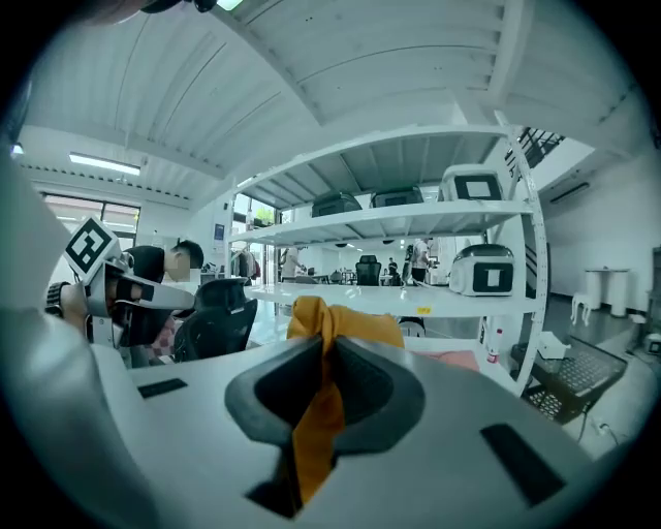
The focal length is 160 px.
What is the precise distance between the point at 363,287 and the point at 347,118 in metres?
1.669

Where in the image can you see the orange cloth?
(328,320)

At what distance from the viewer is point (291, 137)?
155.8 centimetres

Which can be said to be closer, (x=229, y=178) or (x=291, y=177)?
(x=291, y=177)

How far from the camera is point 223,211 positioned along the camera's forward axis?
13.359ft

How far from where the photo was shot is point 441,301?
1.940ft

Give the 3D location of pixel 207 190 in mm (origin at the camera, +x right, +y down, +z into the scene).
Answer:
(-2646, -1514, 2597)

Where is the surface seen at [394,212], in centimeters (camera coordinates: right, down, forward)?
(26.5, -21.3, 62.4)

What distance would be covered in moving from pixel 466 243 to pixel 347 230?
11.032 feet

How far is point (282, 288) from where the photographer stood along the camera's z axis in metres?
1.165

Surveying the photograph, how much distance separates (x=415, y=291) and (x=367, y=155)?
34.19 inches

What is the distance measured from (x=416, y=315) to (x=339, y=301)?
14.02 inches

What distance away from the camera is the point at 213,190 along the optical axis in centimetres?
251.6

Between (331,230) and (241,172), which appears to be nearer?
(331,230)

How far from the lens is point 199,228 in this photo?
137.61 inches

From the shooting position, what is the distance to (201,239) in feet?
11.726

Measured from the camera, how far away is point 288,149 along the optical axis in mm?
1654

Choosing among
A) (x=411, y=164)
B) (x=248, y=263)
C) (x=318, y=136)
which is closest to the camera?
(x=411, y=164)
